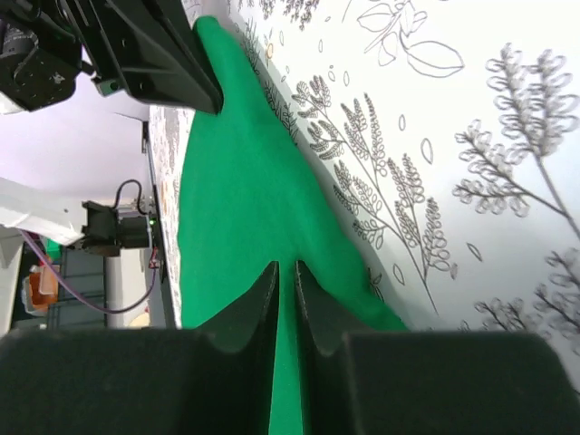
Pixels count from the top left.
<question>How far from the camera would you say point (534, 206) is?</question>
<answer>0.072 m</answer>
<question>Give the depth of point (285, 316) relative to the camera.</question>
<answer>0.149 m</answer>
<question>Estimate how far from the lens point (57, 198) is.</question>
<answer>0.558 m</answer>
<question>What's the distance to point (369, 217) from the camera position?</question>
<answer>0.119 m</answer>
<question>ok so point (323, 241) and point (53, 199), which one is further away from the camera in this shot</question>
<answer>Point (53, 199)</answer>
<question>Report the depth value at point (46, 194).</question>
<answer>0.543 m</answer>
